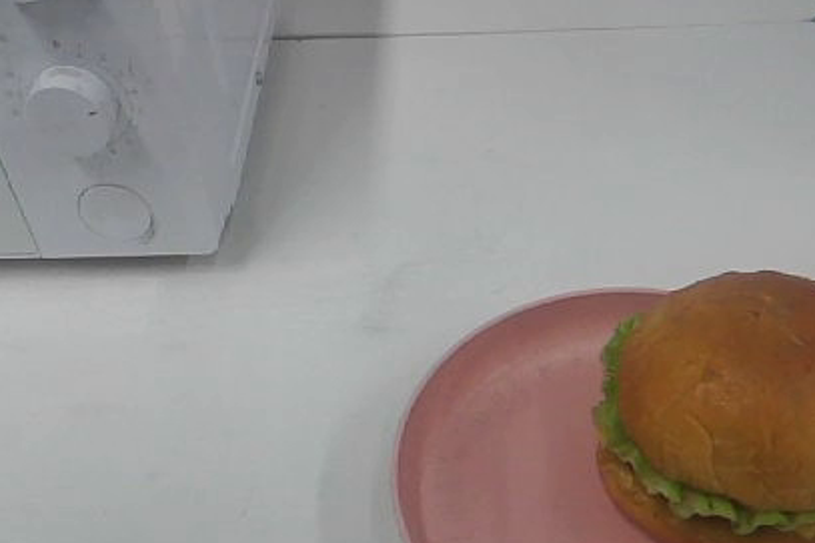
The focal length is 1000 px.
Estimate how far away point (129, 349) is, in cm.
50.0
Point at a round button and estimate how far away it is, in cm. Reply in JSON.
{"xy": [111, 209], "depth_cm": 50.0}
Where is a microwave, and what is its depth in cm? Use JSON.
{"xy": [13, 99], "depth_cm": 45.4}
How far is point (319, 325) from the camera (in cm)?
50.7
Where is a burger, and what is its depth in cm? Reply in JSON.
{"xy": [751, 415], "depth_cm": 33.9}
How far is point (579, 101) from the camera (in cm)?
63.9
